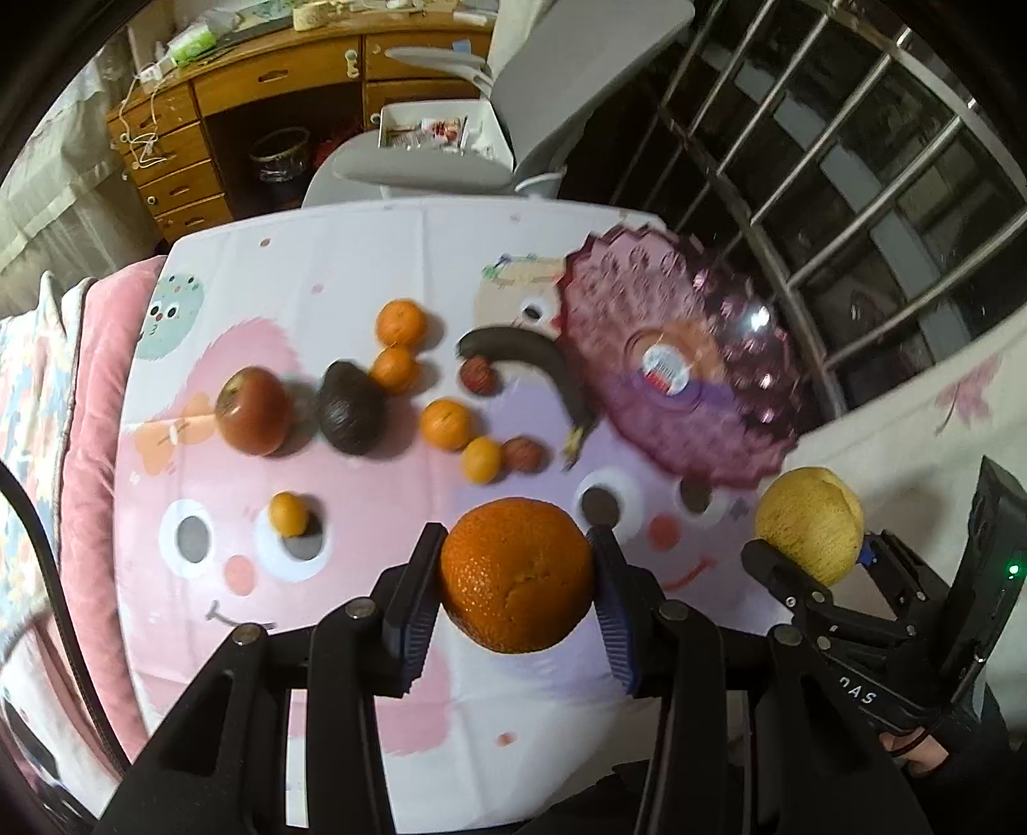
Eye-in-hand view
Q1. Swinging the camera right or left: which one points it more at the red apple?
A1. Left

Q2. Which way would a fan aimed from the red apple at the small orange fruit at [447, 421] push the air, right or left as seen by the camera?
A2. Right

